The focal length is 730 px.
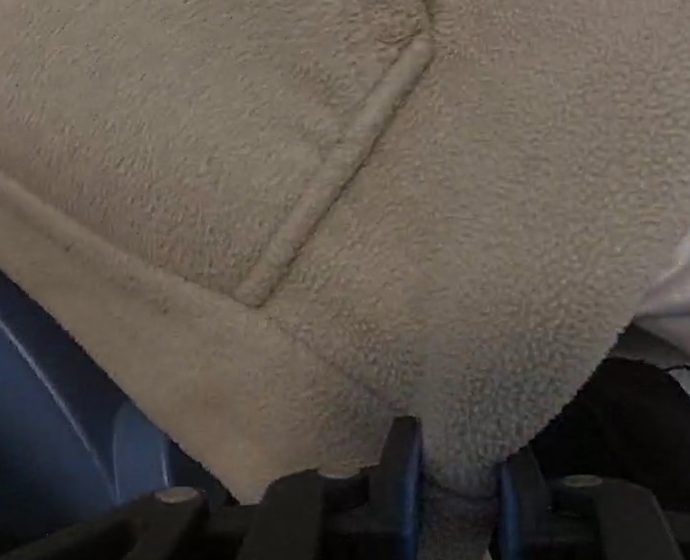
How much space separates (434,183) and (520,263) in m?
0.019

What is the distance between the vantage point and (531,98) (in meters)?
0.117

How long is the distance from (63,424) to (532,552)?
0.212 m

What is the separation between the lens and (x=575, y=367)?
121 mm

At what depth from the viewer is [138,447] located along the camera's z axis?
0.260 metres

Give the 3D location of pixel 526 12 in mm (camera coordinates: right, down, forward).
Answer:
(29, -44, 116)

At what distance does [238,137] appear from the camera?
133mm

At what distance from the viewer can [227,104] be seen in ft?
0.439

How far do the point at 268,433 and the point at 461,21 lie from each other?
0.085 metres

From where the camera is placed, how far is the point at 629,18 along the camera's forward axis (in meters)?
0.110

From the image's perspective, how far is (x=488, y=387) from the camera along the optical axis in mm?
124

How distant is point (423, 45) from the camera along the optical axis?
121 millimetres

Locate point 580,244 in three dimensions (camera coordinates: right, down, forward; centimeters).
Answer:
(3.8, -0.6, 11.8)

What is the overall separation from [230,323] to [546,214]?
0.211 feet

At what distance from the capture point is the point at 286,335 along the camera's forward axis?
0.454 ft

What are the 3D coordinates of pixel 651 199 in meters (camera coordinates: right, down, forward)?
(0.049, -0.013, 0.114)
